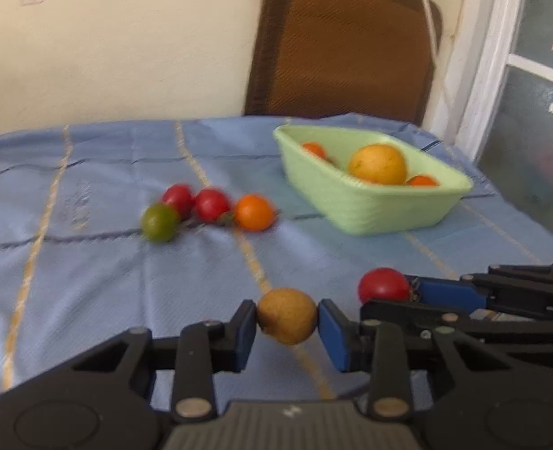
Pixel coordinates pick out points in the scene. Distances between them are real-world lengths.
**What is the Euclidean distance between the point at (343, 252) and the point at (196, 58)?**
Around 34.1 cm.

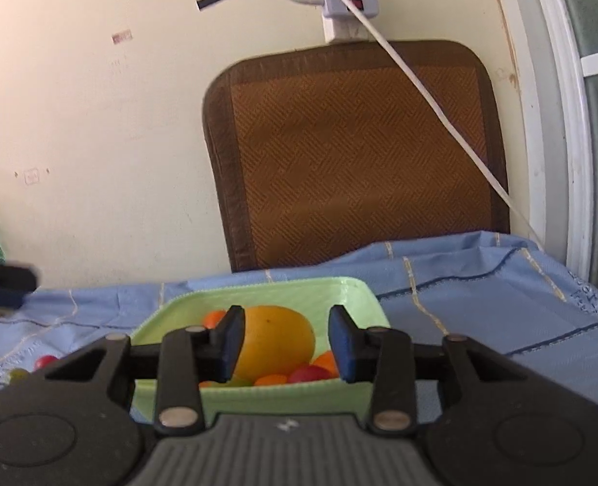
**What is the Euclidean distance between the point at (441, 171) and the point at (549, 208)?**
Around 17.0 cm.

